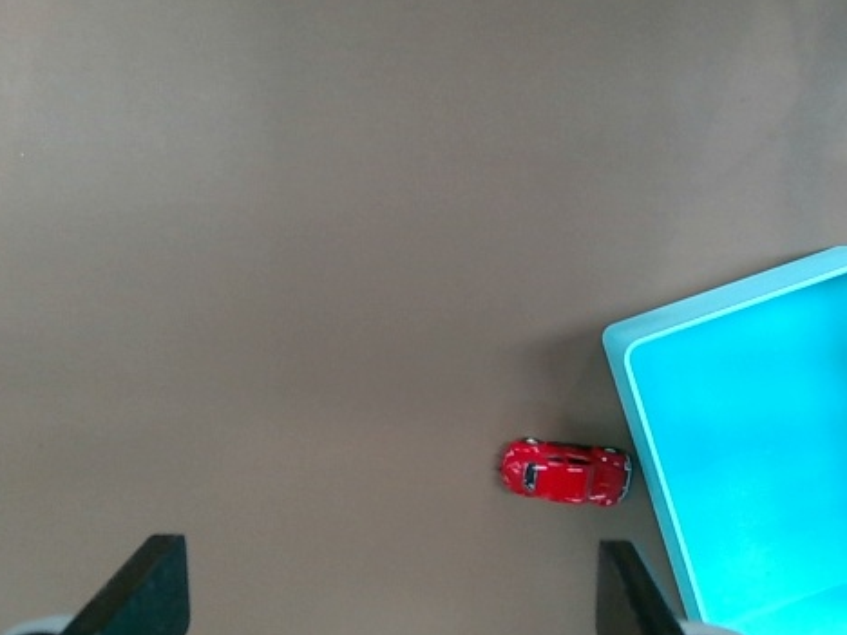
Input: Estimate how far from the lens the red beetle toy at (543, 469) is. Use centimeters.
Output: 57.1 cm
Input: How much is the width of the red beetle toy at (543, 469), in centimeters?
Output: 4.7 cm
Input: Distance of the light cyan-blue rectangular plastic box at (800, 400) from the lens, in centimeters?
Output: 60.3 cm
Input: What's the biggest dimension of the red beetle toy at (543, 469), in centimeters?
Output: 10.8 cm
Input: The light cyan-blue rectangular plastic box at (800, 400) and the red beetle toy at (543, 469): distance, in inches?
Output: 9.3 in
